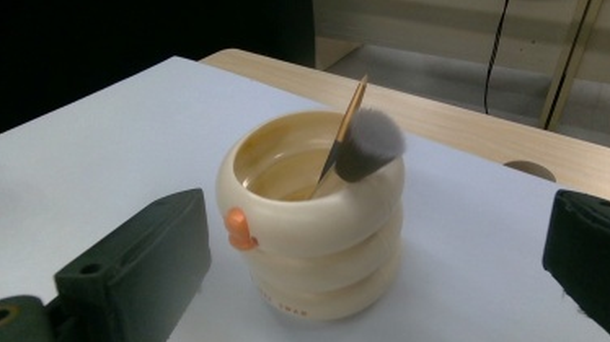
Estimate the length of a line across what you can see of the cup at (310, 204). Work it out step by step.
Real size ≈ 12.3 cm
Edges: (310, 111), (310, 318)
Apparent size = 318 - 111 = 207 px
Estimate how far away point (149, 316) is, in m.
0.063
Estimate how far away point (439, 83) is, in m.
1.731
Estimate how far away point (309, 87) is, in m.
0.495
